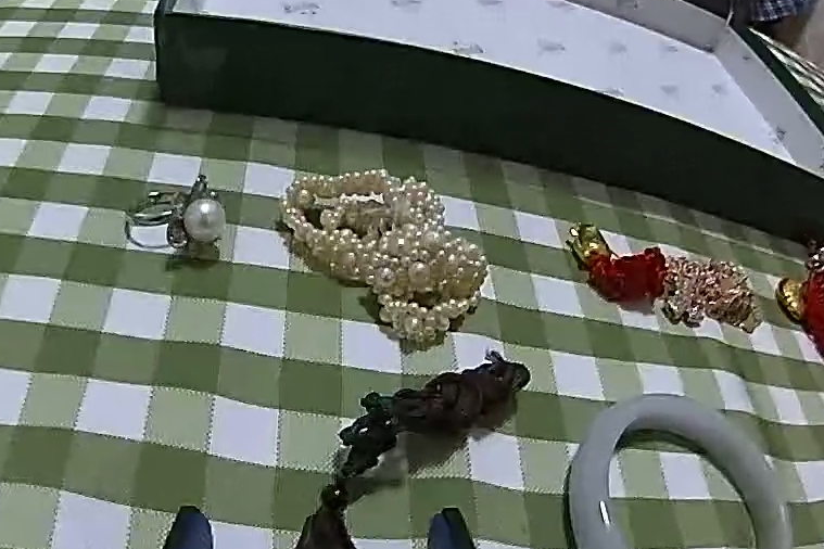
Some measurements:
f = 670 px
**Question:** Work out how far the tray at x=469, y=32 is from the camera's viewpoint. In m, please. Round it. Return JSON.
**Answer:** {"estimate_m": 0.29}

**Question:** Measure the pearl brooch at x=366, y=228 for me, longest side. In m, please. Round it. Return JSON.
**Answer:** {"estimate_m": 0.06}

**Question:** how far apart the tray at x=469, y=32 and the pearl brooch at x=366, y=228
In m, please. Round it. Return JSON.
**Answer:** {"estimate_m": 0.17}

